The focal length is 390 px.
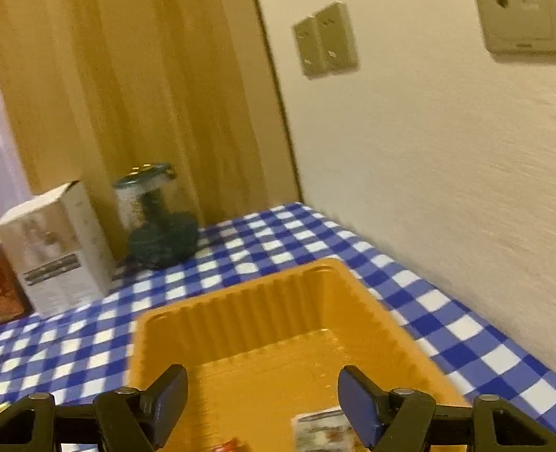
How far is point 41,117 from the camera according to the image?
1.988 ft

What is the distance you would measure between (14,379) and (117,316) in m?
0.180

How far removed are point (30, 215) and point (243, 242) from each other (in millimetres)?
358

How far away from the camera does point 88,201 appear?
25.73 inches

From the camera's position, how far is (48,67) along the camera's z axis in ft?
1.922

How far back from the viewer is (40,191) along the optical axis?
2.098ft

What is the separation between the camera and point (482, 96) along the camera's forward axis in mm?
279

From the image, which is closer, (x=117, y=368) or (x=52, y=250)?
(x=117, y=368)

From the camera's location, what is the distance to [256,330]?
1.268 feet

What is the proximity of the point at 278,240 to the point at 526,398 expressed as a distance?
459 mm

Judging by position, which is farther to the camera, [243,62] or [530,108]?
[243,62]

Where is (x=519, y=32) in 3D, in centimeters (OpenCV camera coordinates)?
(16.8, -14.2, 21.2)

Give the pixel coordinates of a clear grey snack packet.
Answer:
(324, 446)

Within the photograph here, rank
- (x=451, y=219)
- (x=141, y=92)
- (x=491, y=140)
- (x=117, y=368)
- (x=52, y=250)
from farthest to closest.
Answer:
(x=141, y=92), (x=52, y=250), (x=117, y=368), (x=451, y=219), (x=491, y=140)

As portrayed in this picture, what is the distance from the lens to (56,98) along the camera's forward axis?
0.606m

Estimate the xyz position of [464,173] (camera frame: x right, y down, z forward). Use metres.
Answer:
(0.172, -0.053, 0.333)

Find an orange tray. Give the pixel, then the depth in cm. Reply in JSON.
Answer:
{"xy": [370, 304], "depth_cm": 31.1}

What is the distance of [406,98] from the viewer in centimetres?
38.2

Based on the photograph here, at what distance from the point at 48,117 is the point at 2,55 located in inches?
6.53
